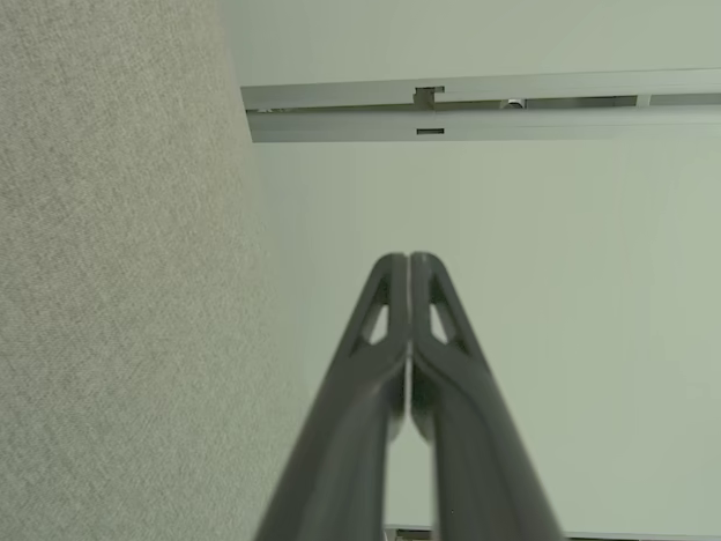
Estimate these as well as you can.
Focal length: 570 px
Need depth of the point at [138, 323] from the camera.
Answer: It's about 9.8in away.
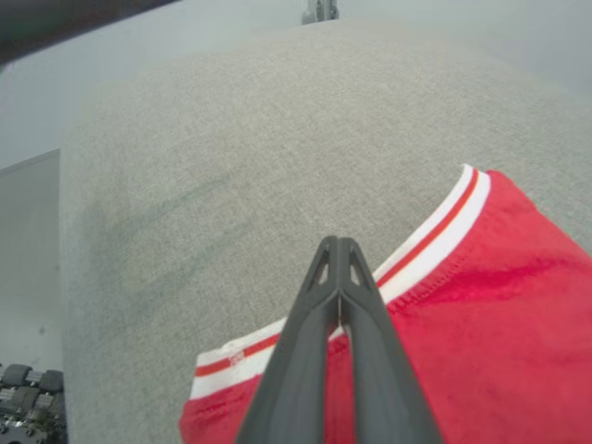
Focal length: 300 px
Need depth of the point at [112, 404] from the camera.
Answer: It's about 6.0in away.
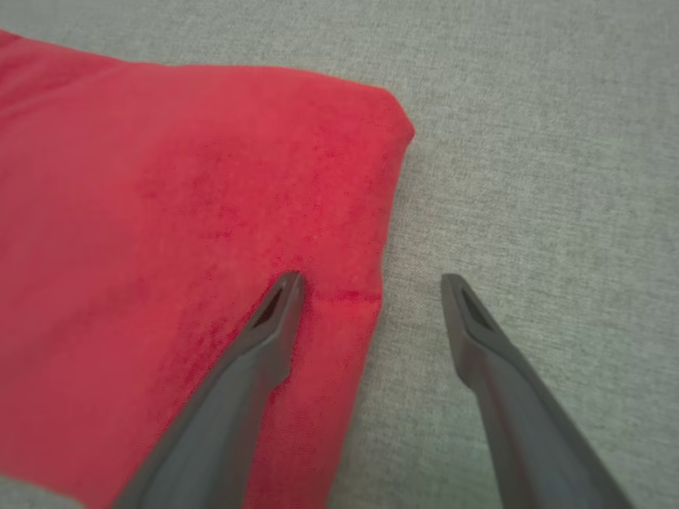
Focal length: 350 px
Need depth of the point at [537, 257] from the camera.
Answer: It's about 4.3in away.
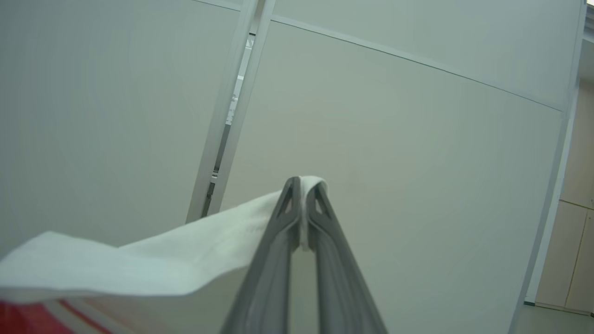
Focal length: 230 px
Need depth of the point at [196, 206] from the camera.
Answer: It's about 25.5in away.
